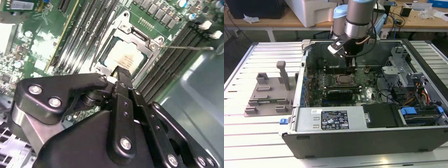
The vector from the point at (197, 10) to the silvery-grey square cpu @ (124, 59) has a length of 11 cm.
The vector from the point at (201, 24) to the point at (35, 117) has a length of 20 cm.
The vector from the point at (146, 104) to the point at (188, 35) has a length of 12 cm.
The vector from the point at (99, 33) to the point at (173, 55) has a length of 11 cm.
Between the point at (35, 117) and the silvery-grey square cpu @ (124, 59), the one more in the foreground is the point at (35, 117).
